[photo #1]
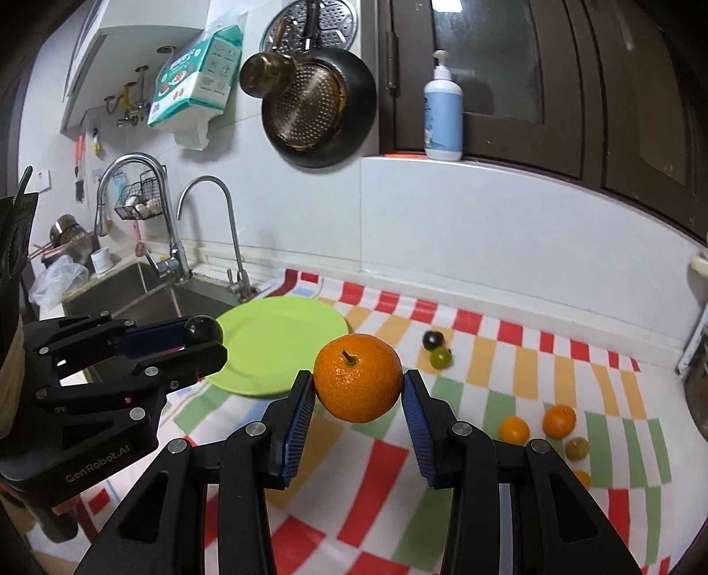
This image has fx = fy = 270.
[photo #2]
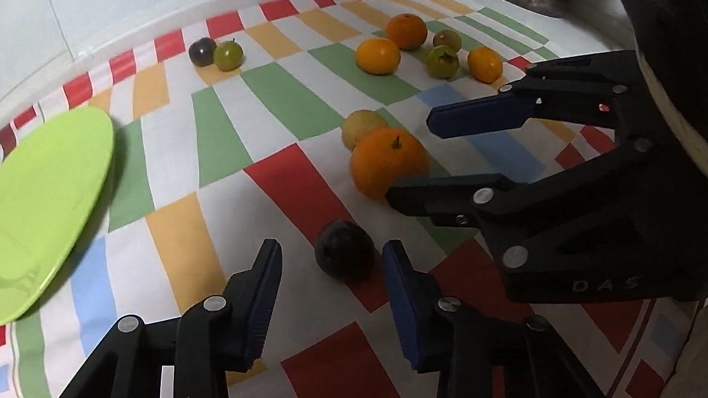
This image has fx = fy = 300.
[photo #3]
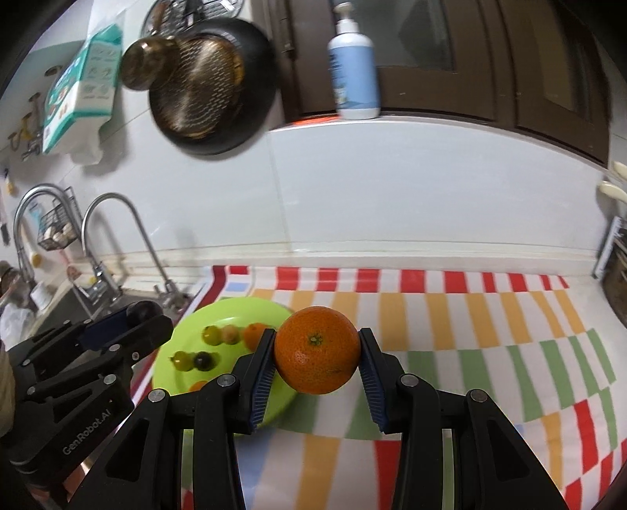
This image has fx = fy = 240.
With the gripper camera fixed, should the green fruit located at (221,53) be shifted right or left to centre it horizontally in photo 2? Right.
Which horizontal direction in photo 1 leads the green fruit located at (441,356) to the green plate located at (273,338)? Left.
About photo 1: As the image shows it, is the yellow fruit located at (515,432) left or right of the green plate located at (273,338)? Right.
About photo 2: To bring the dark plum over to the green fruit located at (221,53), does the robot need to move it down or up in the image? Up.
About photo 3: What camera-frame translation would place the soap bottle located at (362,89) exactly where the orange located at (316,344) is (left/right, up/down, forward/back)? 6.1 cm left, 27.1 cm down, 15.5 cm back.
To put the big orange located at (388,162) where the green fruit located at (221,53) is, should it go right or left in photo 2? Left.
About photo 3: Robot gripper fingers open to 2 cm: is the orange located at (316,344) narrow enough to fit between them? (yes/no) No.
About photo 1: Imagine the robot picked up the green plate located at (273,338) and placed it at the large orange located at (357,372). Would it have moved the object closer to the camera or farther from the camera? Closer.
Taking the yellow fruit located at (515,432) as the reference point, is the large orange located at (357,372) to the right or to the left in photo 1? Left.
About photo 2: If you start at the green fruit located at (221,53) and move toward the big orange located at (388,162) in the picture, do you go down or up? Down.
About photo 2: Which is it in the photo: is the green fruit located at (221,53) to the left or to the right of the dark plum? Left.
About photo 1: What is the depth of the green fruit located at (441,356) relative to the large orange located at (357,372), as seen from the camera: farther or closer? Farther.
